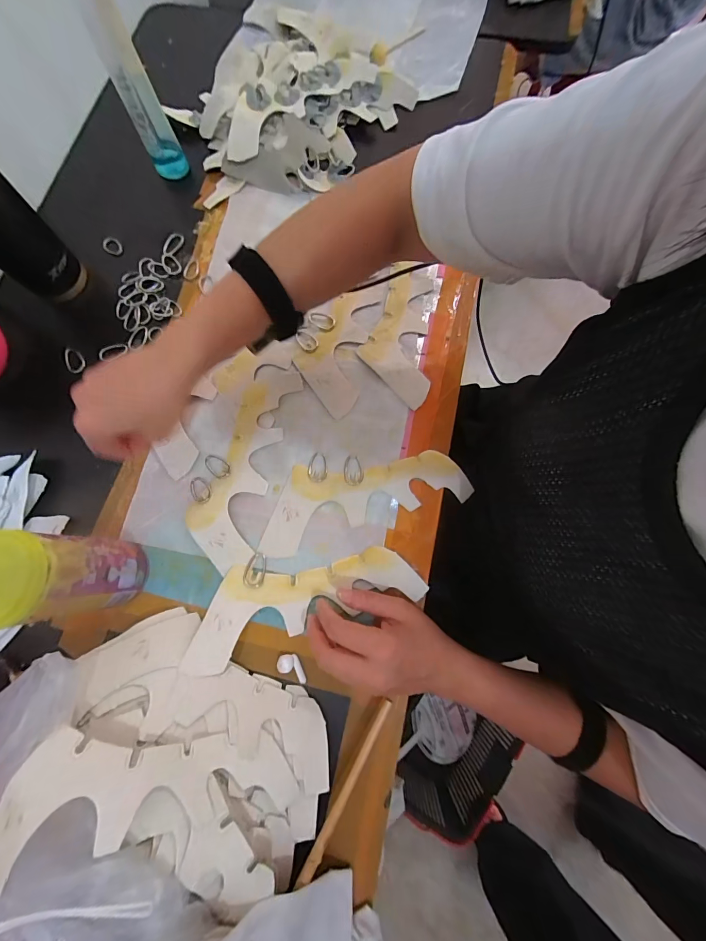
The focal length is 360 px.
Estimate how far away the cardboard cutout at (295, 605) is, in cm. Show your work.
Edges: (181, 664), (421, 577)
Physical span ~ 25.1 cm
Apparent span = sqrt((421 - 181)**2 + (664 - 577)**2) = 255 px
Depth = focal length * physical span / apparent span = 360 * 25.1 / 255 = 35.4 cm
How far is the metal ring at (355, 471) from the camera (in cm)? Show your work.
Edges: (351, 456), (351, 486)
Physical span ~ 3.2 cm
Apparent span = 486 - 456 = 30 px
Depth = focal length * physical span / apparent span = 360 * 3.2 / 30 = 38.4 cm
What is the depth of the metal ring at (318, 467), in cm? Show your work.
Edges: (317, 453), (317, 482)
Physical span ~ 3.2 cm
Apparent span = 482 - 453 = 29 px
Depth = focal length * physical span / apparent span = 360 * 3.2 / 29 = 39.7 cm
